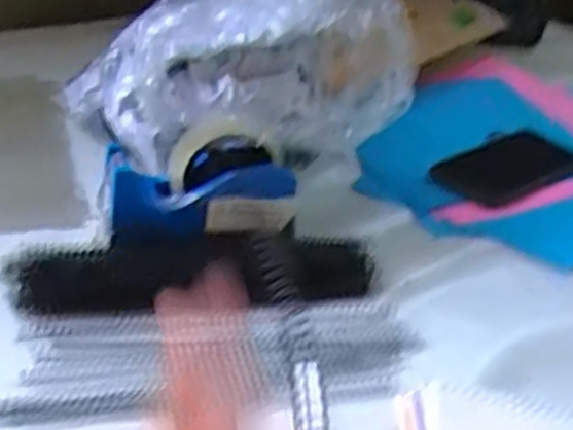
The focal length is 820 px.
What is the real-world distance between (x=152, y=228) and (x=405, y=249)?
22.1 centimetres

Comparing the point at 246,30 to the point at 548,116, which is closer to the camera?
the point at 246,30

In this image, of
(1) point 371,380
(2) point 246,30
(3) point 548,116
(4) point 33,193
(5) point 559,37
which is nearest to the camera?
(1) point 371,380

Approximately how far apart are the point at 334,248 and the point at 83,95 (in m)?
0.309

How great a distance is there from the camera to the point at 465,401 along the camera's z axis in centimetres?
52.0

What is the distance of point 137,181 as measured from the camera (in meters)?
0.669

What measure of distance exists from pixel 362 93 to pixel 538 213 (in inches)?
9.24

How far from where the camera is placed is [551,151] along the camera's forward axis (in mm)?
903

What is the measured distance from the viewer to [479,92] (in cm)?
97.0

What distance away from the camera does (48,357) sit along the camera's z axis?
0.578 metres

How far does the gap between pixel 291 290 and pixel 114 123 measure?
0.735 ft

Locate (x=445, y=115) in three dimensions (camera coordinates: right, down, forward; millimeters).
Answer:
(172, -106, 927)

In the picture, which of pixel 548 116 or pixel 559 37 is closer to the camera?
pixel 548 116

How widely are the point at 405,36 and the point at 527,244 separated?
0.228 meters

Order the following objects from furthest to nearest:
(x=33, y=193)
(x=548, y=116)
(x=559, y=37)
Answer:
1. (x=559, y=37)
2. (x=548, y=116)
3. (x=33, y=193)

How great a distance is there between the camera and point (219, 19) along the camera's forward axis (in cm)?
66.3

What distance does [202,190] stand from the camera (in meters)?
0.655

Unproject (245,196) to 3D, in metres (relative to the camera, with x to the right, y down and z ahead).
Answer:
(-0.034, -0.014, 0.663)

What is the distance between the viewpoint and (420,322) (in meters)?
0.642

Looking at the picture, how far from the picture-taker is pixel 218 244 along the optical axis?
670 mm

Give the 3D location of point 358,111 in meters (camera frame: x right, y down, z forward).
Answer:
(0.059, -0.086, 0.706)

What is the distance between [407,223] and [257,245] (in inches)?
6.32
